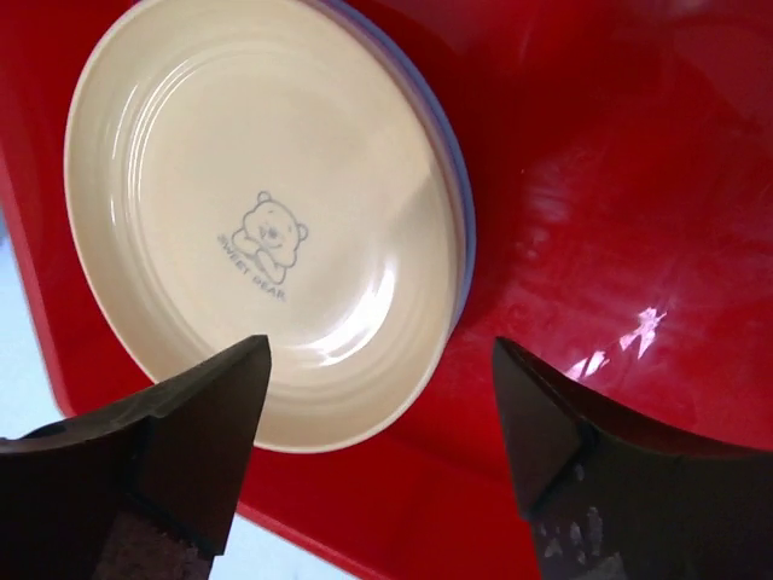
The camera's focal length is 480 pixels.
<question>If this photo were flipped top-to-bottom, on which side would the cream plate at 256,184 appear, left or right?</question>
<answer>left</answer>
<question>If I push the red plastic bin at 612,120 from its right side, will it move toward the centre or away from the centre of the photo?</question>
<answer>toward the centre</answer>
